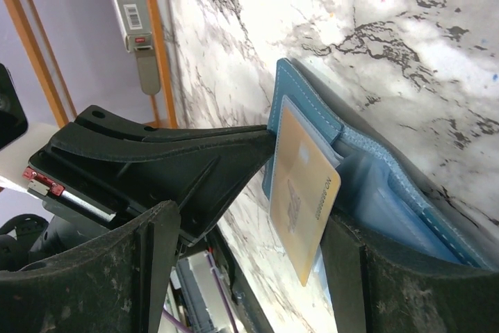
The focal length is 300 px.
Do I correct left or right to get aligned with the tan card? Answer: right
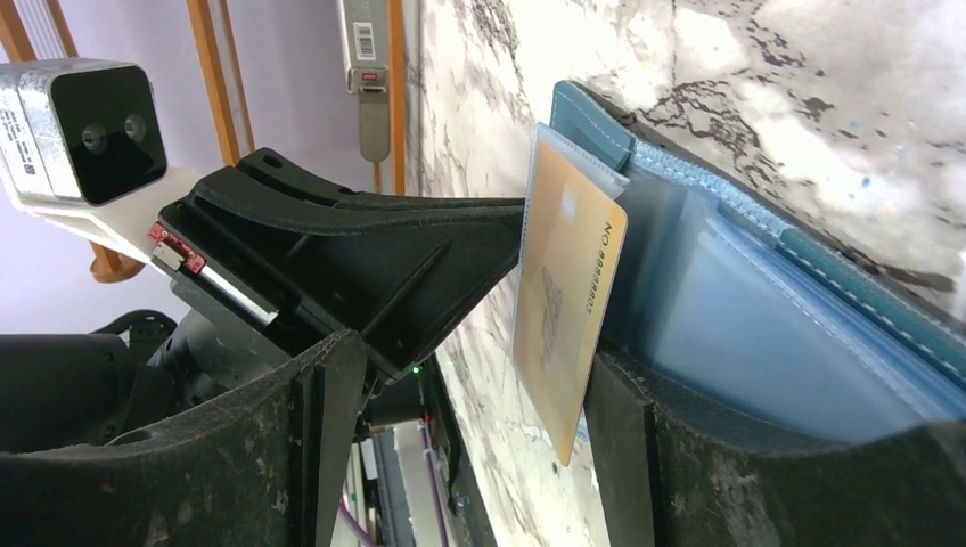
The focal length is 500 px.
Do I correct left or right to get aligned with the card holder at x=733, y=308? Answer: right
